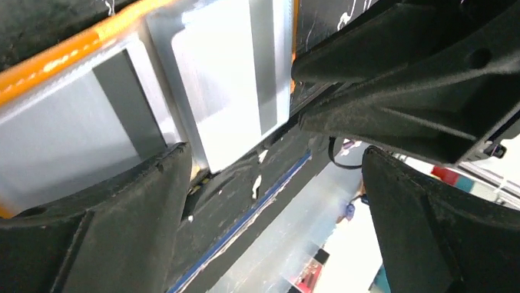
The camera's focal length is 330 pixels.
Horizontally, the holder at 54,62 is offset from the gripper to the left.
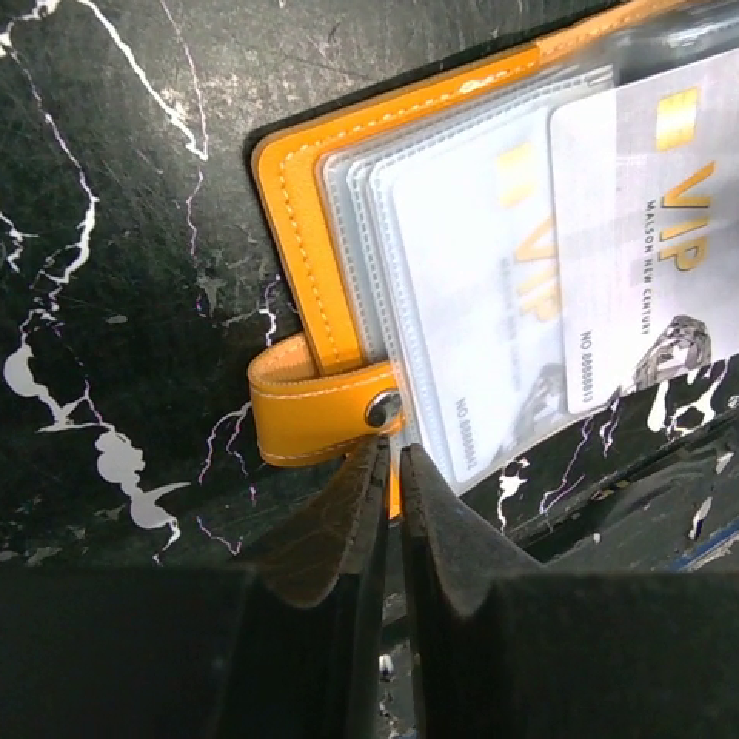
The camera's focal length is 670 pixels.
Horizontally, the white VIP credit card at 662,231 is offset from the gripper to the right.
